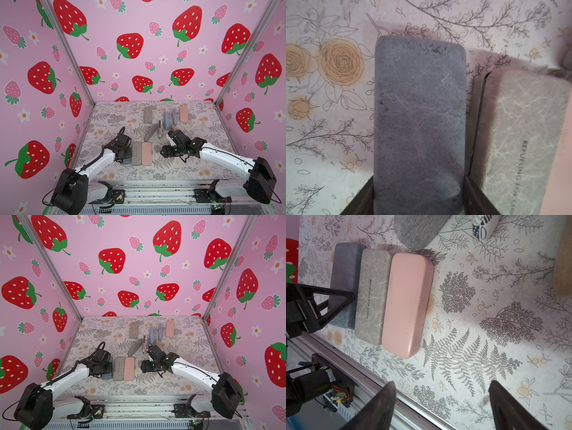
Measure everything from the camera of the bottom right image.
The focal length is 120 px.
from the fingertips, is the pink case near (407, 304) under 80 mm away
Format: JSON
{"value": false}
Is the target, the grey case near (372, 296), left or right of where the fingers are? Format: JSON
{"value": "left"}
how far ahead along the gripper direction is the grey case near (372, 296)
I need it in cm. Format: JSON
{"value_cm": 17}
